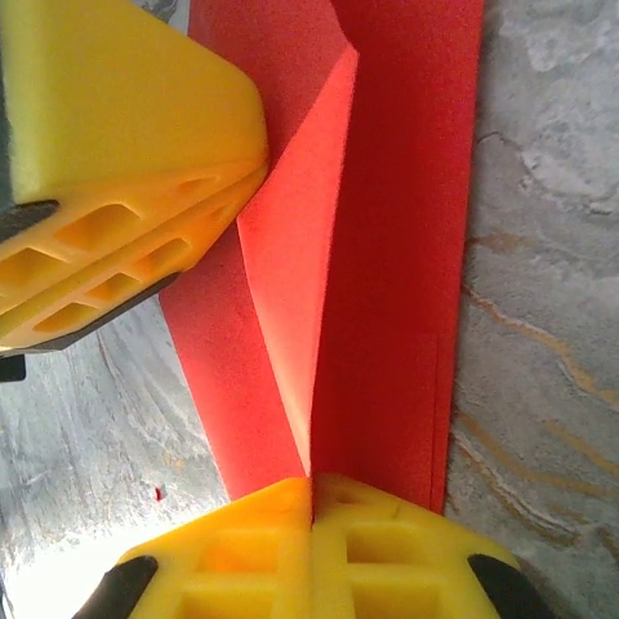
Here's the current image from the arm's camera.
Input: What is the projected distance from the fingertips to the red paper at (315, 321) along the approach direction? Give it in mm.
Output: 14 millimeters
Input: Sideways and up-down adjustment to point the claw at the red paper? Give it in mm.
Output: Right by 0 millimeters; up by 30 millimeters
